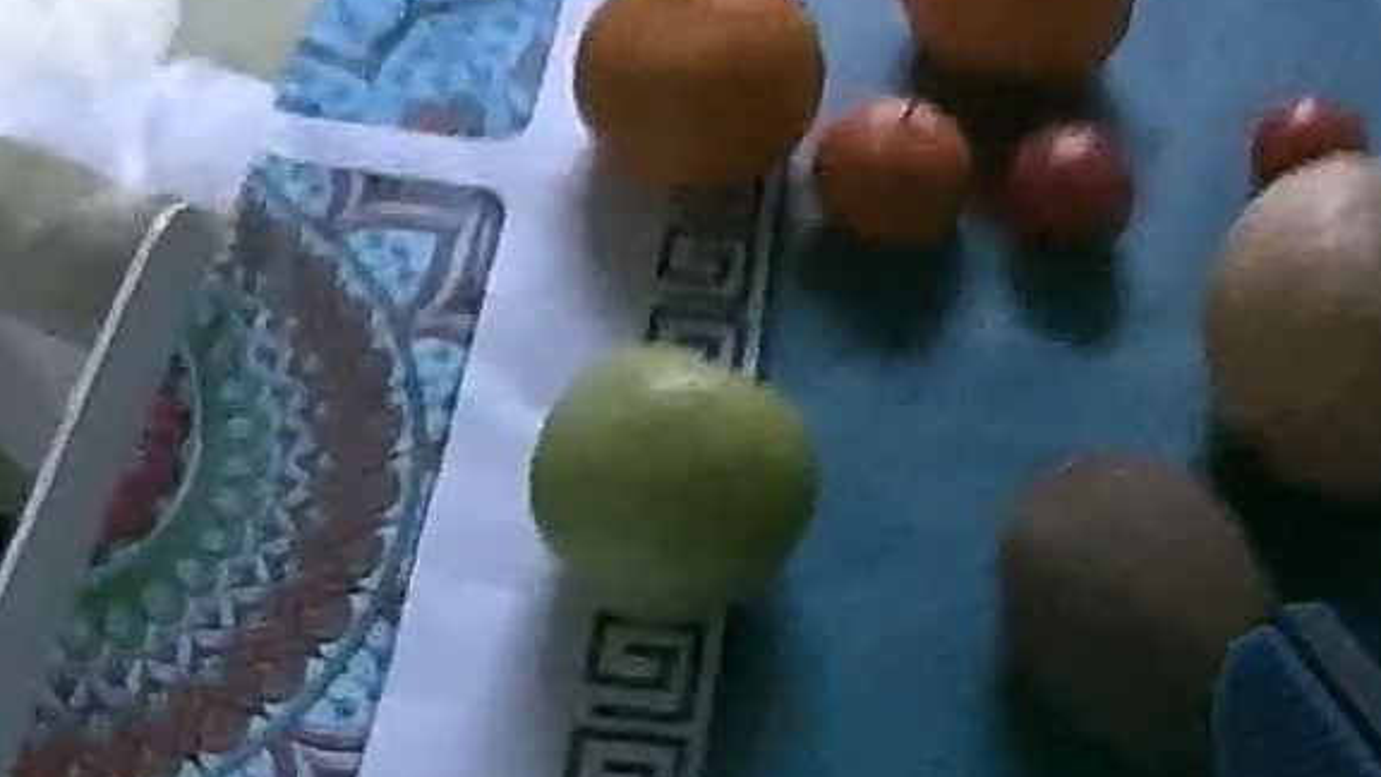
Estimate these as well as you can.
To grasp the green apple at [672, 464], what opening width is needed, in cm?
5.2 cm
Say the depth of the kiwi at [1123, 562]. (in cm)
25.6 cm
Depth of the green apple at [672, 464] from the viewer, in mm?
263 mm
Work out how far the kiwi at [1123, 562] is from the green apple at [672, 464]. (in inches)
3.4 in
